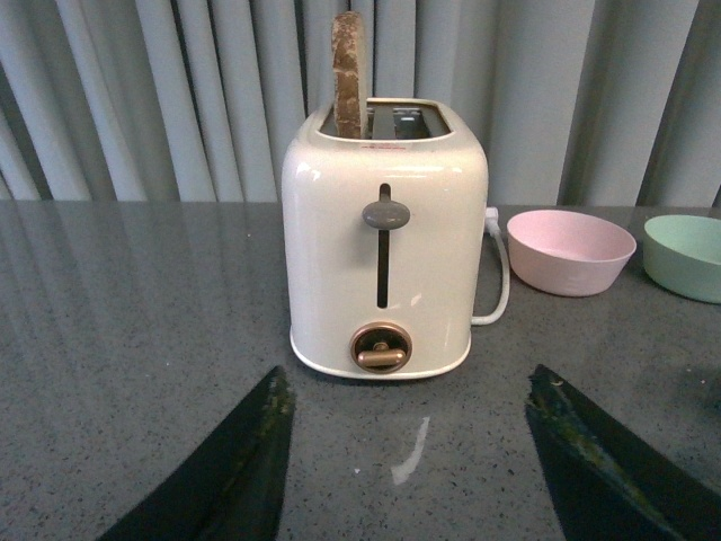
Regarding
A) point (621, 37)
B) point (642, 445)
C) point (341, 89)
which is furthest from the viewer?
point (621, 37)

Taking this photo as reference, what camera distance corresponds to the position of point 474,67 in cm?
57.8

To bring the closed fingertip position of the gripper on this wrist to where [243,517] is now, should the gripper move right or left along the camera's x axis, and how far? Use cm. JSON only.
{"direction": "left", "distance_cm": 2.8}

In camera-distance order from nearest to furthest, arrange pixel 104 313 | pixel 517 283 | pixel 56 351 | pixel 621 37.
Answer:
pixel 56 351
pixel 104 313
pixel 517 283
pixel 621 37

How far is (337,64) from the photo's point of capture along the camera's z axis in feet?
0.966

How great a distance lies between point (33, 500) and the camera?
0.792ft

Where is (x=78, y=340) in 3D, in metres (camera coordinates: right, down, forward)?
(-0.230, 0.052, 0.363)

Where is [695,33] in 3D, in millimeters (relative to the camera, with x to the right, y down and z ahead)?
(401, -291, 534)

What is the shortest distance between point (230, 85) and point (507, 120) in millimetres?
359

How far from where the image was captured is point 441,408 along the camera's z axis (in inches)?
11.76

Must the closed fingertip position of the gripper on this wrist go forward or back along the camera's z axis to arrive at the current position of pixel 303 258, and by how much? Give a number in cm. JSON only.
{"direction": "forward", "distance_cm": 17.2}

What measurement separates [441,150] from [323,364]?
0.512 ft

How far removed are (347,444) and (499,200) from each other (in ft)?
1.548

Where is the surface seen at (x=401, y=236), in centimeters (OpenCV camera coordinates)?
(2.3, -2.3, 25.5)

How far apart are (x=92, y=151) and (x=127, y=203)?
0.289ft

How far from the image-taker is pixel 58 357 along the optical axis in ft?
1.133

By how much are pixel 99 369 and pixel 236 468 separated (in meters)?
0.320

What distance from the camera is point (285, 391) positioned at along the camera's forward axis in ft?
0.304

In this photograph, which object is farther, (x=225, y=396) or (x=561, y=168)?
(x=561, y=168)

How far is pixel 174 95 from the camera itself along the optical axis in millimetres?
572

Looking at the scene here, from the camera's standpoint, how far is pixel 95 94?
1.865 ft

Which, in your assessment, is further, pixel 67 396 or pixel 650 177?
pixel 650 177

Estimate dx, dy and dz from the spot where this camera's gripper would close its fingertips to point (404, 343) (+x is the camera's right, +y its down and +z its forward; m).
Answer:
(0.019, 0.020, 0.181)

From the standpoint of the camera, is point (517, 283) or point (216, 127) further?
point (216, 127)

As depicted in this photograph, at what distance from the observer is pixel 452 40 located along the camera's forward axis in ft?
1.714

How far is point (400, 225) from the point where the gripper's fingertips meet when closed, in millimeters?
136

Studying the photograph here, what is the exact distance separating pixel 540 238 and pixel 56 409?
1.508 ft
